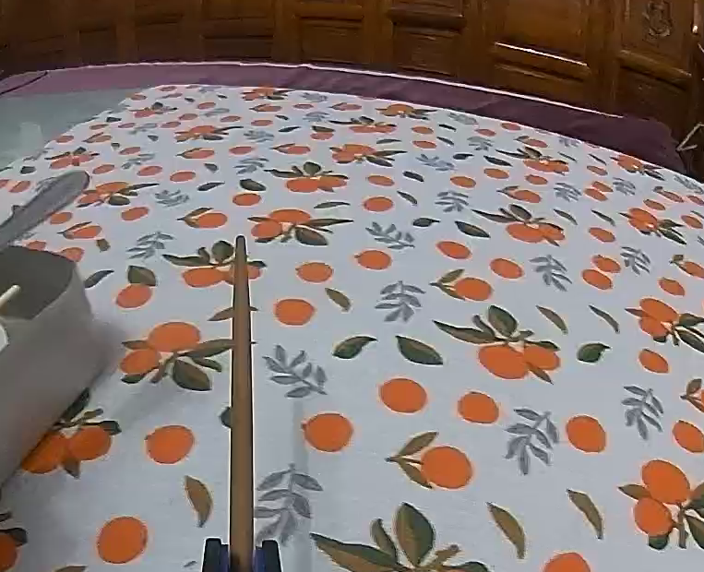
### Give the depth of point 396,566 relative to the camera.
7.2 inches

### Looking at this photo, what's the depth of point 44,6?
57.2 inches

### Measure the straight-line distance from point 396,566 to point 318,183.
12.1 inches

